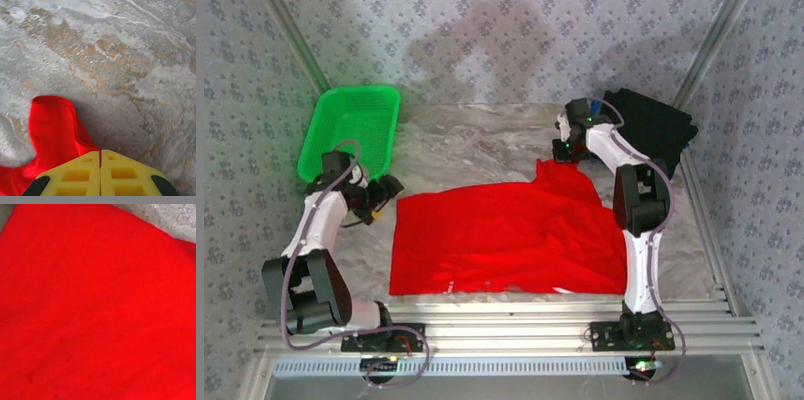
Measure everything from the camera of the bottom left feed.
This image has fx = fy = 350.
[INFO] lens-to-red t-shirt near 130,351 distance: 24.3 centimetres.
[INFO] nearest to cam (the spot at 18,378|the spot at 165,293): The spot at 18,378.
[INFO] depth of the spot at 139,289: 22.7 centimetres.
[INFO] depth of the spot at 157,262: 21.7 centimetres.
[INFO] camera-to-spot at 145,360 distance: 25.3 centimetres.
